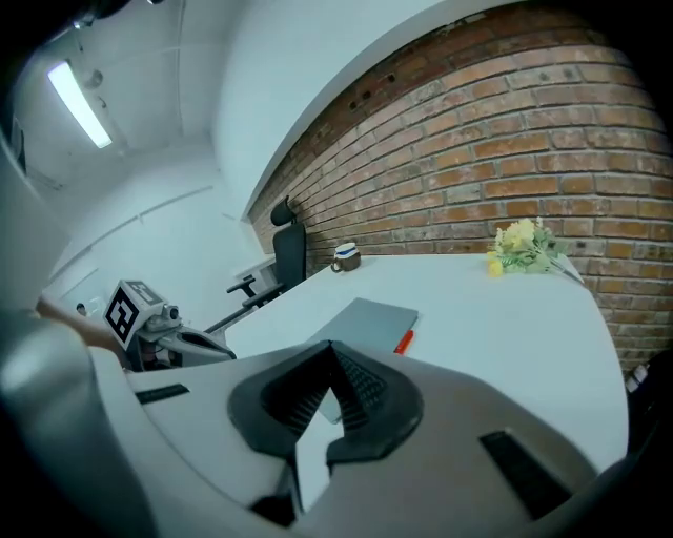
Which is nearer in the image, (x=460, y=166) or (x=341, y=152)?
(x=460, y=166)

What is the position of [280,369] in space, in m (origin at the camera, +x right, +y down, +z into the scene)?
(-0.026, 0.050, 0.066)

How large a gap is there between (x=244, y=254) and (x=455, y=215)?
2.727 m

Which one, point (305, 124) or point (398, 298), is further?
point (305, 124)

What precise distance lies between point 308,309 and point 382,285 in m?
0.209

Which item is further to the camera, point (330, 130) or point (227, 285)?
point (227, 285)

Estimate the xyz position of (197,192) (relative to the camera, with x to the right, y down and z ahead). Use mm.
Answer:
(-2135, -1124, 1903)

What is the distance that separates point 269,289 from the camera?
802 millimetres

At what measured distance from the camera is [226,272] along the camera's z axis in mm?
2266

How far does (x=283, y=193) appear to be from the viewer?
3.973 feet

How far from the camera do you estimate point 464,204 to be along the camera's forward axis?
15.88 inches

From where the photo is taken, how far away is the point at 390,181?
1.832ft

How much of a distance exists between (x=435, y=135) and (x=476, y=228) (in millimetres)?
324

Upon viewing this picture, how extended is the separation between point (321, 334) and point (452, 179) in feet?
1.890

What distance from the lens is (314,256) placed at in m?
1.262

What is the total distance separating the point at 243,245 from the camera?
239.8 cm

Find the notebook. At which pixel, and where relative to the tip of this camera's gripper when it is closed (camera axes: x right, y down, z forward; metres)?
(368, 316), offset (0.073, 0.047, 0.185)

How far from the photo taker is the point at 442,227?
492 mm
